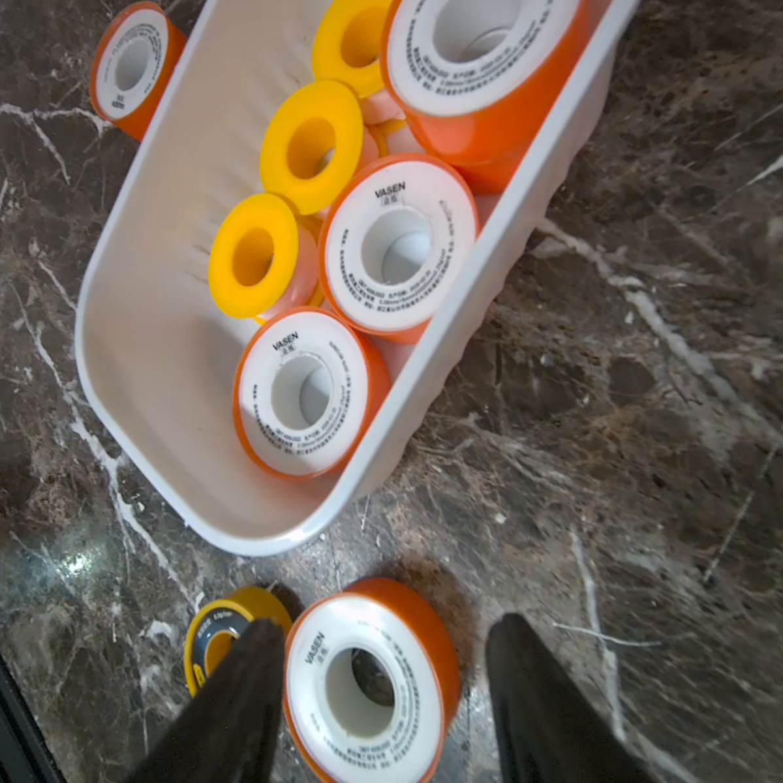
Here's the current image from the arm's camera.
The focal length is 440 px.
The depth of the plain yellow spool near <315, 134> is 21 centimetres.
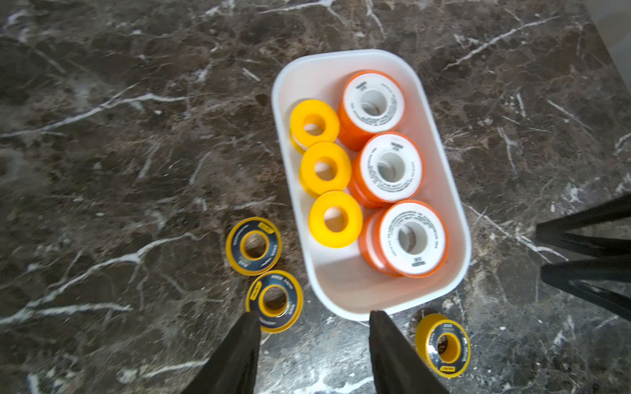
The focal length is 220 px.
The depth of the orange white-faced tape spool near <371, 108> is 26 centimetres.
